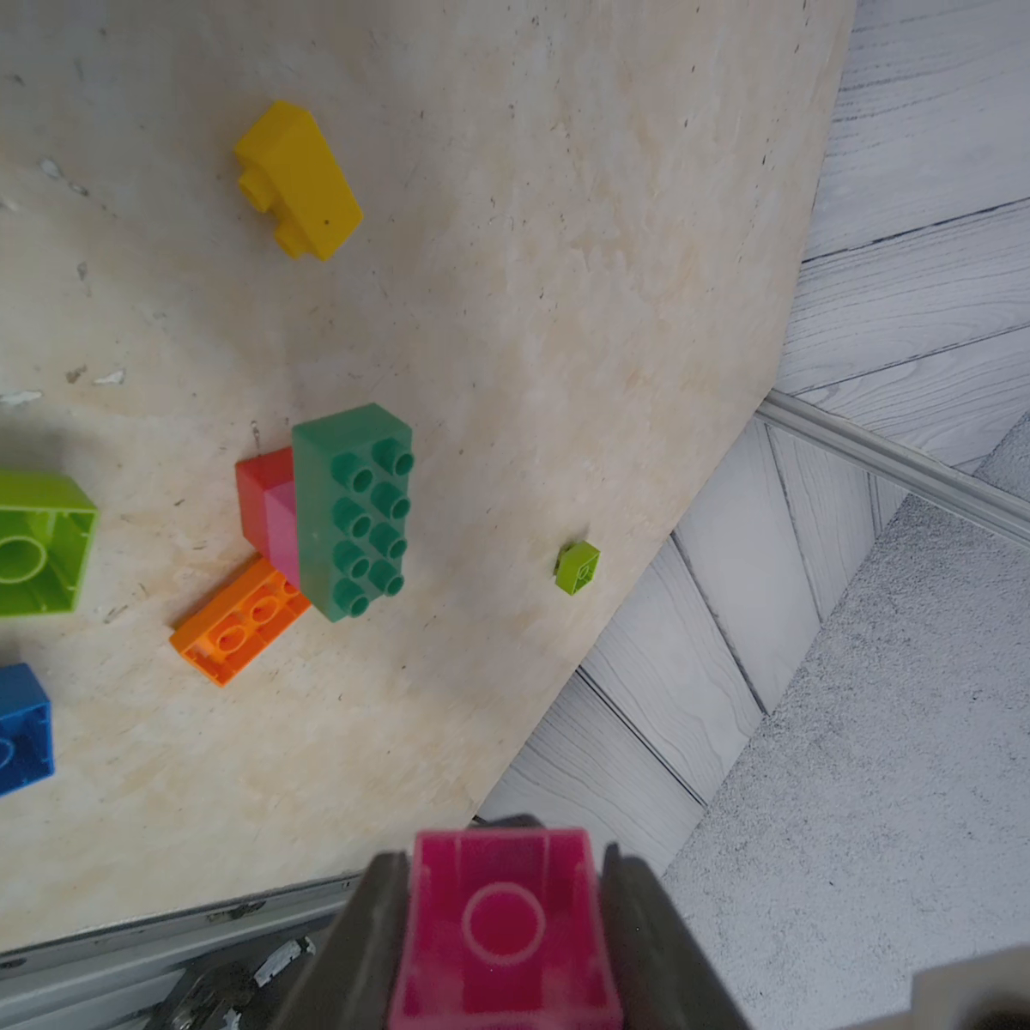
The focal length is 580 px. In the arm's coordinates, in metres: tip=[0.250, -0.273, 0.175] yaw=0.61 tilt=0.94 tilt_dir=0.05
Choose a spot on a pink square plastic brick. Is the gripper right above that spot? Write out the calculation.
Pink square plastic brick: pixel (503, 938)
Going straight down, the gripper lands at: (53, 430)
Error right in the picture ≈ -0.006 m (as if seen from straight overhead; perspective puts the point's pixel right of the landing spot)
Error up in the picture ≈ 0.009 m (as if seen from straight overhead; perspective puts the point's pixel below the landing spot)
Picture right, in the arm's axes = (cos(yaw), sin(yaw)) = (cos(0.61), sin(0.61)) = (0.820, 0.573)
Picture up, in the arm's axes = (-sin(yaw), cos(yaw)) = (-0.573, 0.820)
Move = error right × picture right + error up × picture up = -0.006 × (0.820, 0.573) + 0.009 × (-0.573, 0.820) = (-0.010, 0.004) m
Target = tip + move = (0.250, -0.273) + (-0.010, 0.004) = (0.240, -0.269) m
Length of the move = √((-0.010)² + 0.004²) = 0.011 m
Lined up (within 0.02 m)? 0.011 < 0.02, so yes
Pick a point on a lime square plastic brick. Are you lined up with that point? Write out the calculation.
Lime square plastic brick: pixel (0, 534)
Going straight down, the gripper lands at: (53, 430)
Error right in the picture ≈ -0.024 m
Error up in the picture ≈ -0.004 m
Picture right, in the arm's axes = (cos(yaw), sin(yaw)) = (cos(0.61), sin(0.61)) = (0.820, 0.573)
Picture up, in the arm's axes = (-sin(yaw), cos(yaw)) = (-0.573, 0.820)
Move = error right × picture right + error up × picture up = -0.024 × (0.820, 0.573) + (-0.004) × (-0.573, 0.820) = (-0.017, -0.017) m
Target = tip + move = (0.250, -0.273) + (-0.017, -0.017) = (0.233, -0.290) m
Length of the move = √((-0.017)² + (-0.017)²) = 0.024 m
Lined up (within 0.02 m)? 0.024 ≥ 0.02, so no
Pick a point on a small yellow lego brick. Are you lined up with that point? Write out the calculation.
Small yellow lego brick: pixel (292, 180)
Going straight down, the gripper lands at: (53, 430)
Error right in the picture ≈ 0.082 m
Error up in the picture ≈ 0.039 m
Picture right, in the arm's axes = (cos(yaw), sin(yaw)) = (cos(0.61), sin(0.61)) = (0.820, 0.573)
Picture up, in the arm's axes = (-sin(yaw), cos(yaw)) = (-0.573, 0.820)
Move = error right × picture right + error up × picture up = 0.082 × (0.820, 0.573) + 0.039 × (-0.573, 0.820) = (0.045, 0.079) m
Target = tip + move = (0.250, -0.273) + (0.045, 0.079) = (0.295, -0.194) m
Length of the move = √(0.045² + 0.079²) = 0.091 m
Lined up (within 0.02 m)? 0.091 ≥ 0.02, so no
